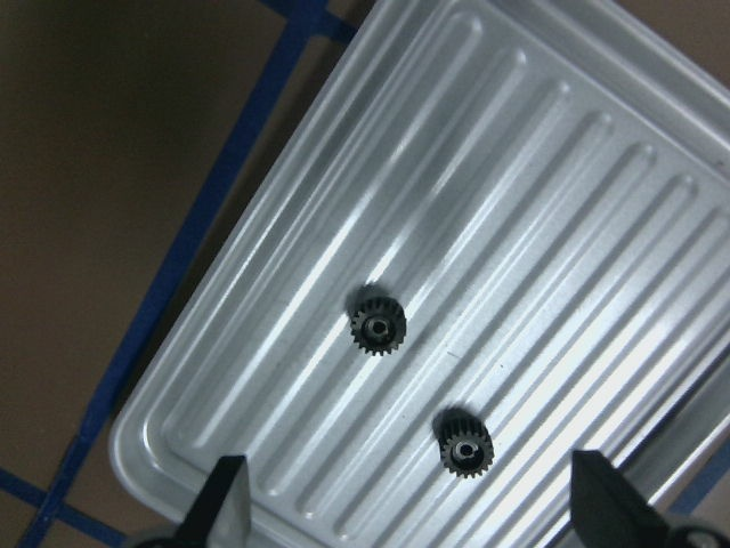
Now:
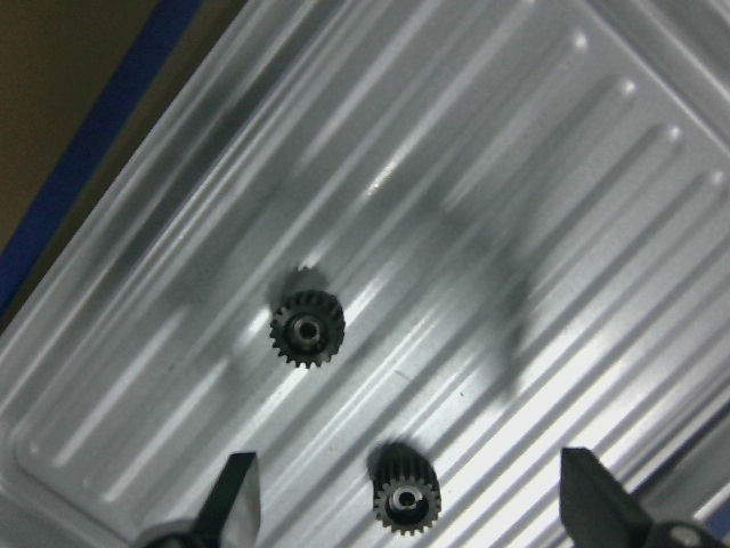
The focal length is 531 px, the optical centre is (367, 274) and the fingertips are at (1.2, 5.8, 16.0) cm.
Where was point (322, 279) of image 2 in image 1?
[385, 287]
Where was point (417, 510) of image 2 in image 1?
[475, 457]
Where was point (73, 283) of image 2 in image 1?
[203, 309]
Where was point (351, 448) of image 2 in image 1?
[419, 414]
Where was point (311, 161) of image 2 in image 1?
[370, 201]
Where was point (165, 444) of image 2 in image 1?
[278, 423]
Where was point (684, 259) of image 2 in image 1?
[668, 244]
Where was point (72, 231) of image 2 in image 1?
[202, 270]
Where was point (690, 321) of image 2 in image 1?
[680, 291]
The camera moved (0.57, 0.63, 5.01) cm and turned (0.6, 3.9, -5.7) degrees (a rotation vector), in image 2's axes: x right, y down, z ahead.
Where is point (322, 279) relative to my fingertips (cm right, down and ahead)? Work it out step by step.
Match in image 1: (385, 287)
Lens distortion: small
Corrected for the turn = (385, 287) rotated by (-0.6, -3.9, 5.7) degrees = (347, 292)
Disparity in x = 347 − 322 = 25 px
Pixels from centre = 347 − 367 = -20 px
Depth = (focal length × move right − pixels from centre × move ahead) ÷ disparity = (531 × 0.57 − (-20) × 5.01) ÷ 25 = (302.67 − (-100.2)) ÷ 25 = 402.87 ÷ 25 = 16.1 cm
Right of the camera = (x − centre x) × depth ÷ focal length = (322 − 367) × 16.1 ÷ 531 = -1.4 cm
Down from the camera = (y − centre y) × depth ÷ focal length = (279 − 274) × 16.1 ÷ 531 = 0.2 cm
From the fingertips = (right, down, depth) − fingertips = (-1.4, 0.2, 16.1) − (1.2, 5.8, 16.0) = (-2.6, -5.6, 0.1) cm
Between the fingers? no
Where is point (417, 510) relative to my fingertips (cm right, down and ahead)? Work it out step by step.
Match in image 1: (475, 457)
Lens distortion: small
Corrected for the turn = (475, 457) rotated by (-0.6, -3.9, 5.7) degrees = (419, 469)
Disparity in y = 469 − 510 = -41 px
Pixels from centre = 469 − 274 = 195 px
Depth = (focal length × move down − pixels from centre × move ahead) ÷ disparity = (531 × 0.63 − 195 × 5.01) ÷ (-41) = (334.53 − 976.95) ÷ (-41) = -642.42 ÷ (-41) = 15.7 cm
Right of the camera = (x − centre x) × depth ÷ focal length = (417 − 367) × 15.7 ÷ 531 = 1.5 cm
Down from the camera = (y − centre y) × depth ÷ focal length = (510 − 274) × 15.7 ÷ 531 = 7.0 cm
From the fingertips = (right, down, depth) − fingertips = (1.5, 7.0, 15.7) − (1.2, 5.8, 16.0) = (0.3, 1.2, -0.3) cm
Between the fingers? maybe
